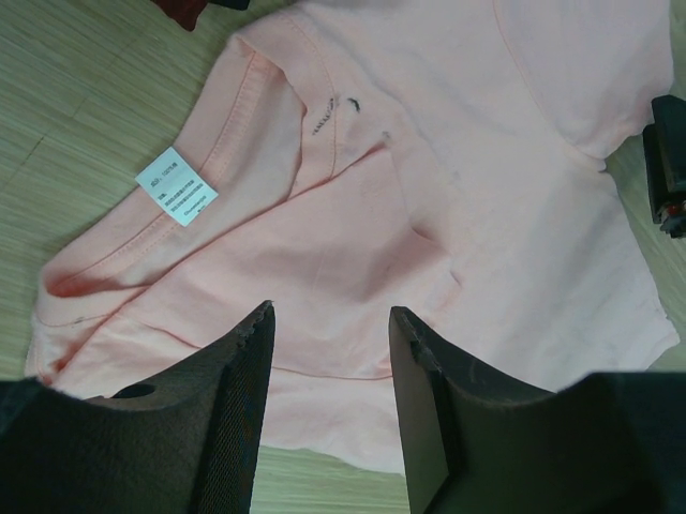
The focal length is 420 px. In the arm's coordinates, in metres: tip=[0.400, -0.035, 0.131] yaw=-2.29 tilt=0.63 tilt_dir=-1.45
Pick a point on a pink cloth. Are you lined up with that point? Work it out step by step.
Pink cloth: at (403, 152)
Where the gripper would land if it went straight down: (247, 216)
Error right in the picture ≈ 0.104 m
Error up in the picture ≈ 0.030 m
Picture right, in the arm's axes = (cos(yaw), sin(yaw)) = (cos(-2.29), sin(-2.29)) = (-0.659, -0.752)
Picture up, in the arm's axes = (-sin(yaw), cos(yaw)) = (0.752, -0.659)
Move = error right · picture right + error up · picture up = 0.104 · (-0.659, -0.752) + 0.030 · (0.752, -0.659) = (-0.046, -0.098) m
New position = tip + move = (0.400, -0.035) + (-0.046, -0.098) = (0.354, -0.133) m
Length of the move = √((-0.046)² + (-0.098)²) = 0.108 m
Lined up (within 0.02 m)? 0.108 ≥ 0.02, so no
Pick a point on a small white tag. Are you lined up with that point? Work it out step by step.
Small white tag: at (169, 181)
Where the gripper would land if it went straight down: (247, 216)
Error right in the picture ≈ -0.039 m
Error up in the picture ≈ 0.027 m
Picture right, in the arm's axes = (cos(yaw), sin(yaw)) = (cos(-2.29), sin(-2.29)) = (-0.659, -0.752)
Picture up, in the arm's axes = (-sin(yaw), cos(yaw)) = (0.752, -0.659)
Move = error right · picture right + error up · picture up = -0.039 · (-0.659, -0.752) + 0.027 · (0.752, -0.659) = (0.046, 0.012) m
New position = tip + move = (0.400, -0.035) + (0.046, 0.012) = (0.446, -0.023) m
Length of the move = √(0.046² + 0.012²) = 0.048 m
Lined up (within 0.02 m)? 0.048 ≥ 0.02, so no
